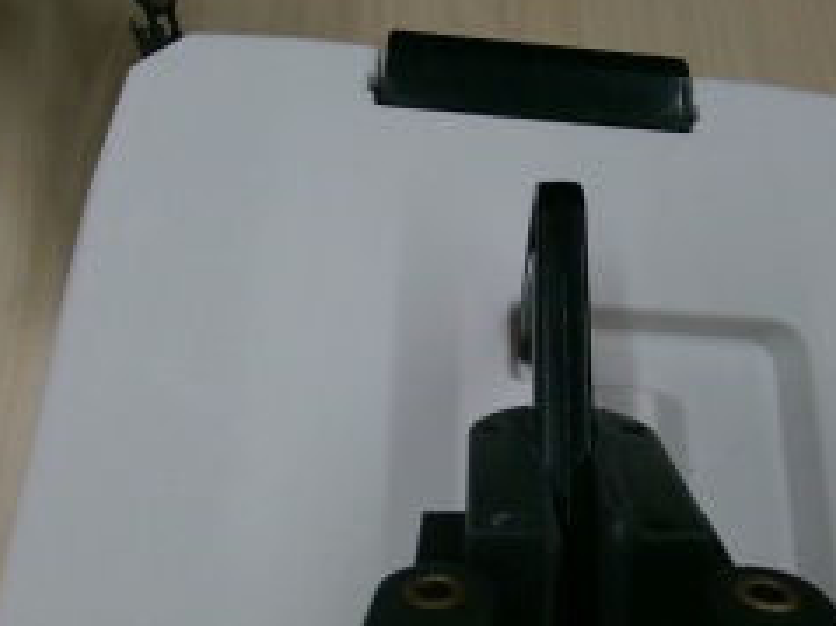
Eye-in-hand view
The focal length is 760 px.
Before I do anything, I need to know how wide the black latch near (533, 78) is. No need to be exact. Approximately 14 mm.
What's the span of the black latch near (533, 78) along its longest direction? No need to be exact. Approximately 65 mm.
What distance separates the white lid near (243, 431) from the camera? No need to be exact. Approximately 112 mm.
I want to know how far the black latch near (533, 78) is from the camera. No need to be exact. Approximately 150 mm.
